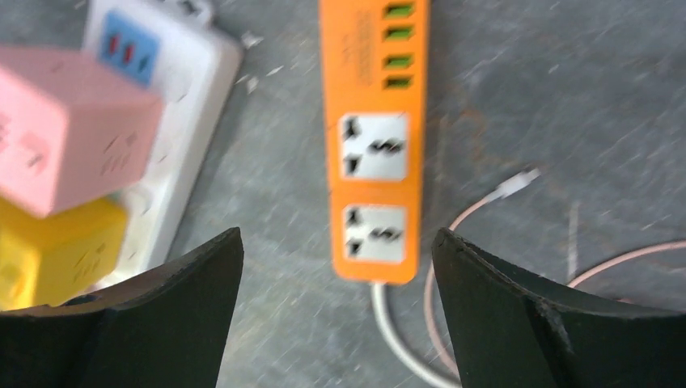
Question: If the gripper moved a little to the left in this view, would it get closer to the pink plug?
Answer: Yes

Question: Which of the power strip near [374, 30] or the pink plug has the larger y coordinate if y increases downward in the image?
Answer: The pink plug

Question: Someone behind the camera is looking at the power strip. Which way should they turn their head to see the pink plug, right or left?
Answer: Left

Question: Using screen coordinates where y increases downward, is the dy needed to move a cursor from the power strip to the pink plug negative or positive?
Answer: Positive

